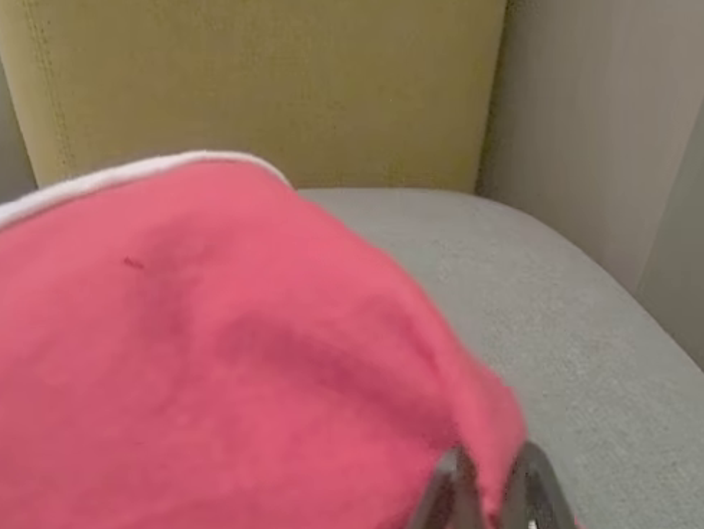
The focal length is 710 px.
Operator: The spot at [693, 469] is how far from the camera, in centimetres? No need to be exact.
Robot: 26 cm.
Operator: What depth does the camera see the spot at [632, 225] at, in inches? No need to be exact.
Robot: 16 in.
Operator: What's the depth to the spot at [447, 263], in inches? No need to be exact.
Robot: 14 in.
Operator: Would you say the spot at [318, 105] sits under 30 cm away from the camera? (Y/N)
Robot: N.
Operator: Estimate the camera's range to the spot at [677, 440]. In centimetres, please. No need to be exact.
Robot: 27 cm.
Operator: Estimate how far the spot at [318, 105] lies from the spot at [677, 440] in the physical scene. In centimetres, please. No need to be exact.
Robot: 31 cm.
